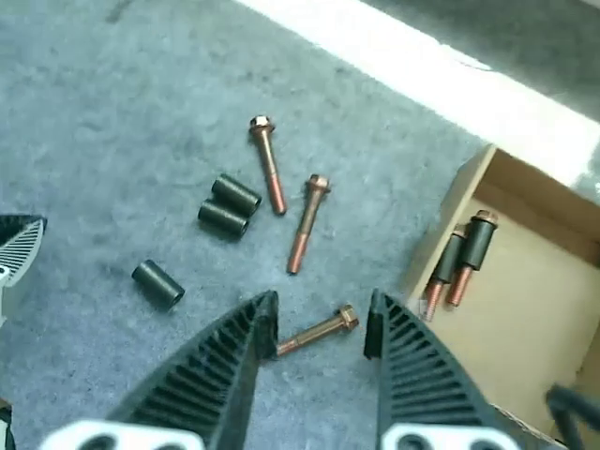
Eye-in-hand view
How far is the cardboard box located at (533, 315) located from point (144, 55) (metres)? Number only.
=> 0.364
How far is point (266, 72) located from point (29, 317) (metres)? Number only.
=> 0.253
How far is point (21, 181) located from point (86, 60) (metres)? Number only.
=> 0.107
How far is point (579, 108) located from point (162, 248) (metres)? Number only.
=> 0.360
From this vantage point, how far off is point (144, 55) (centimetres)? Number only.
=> 34.0
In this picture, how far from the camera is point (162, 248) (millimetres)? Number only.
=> 311
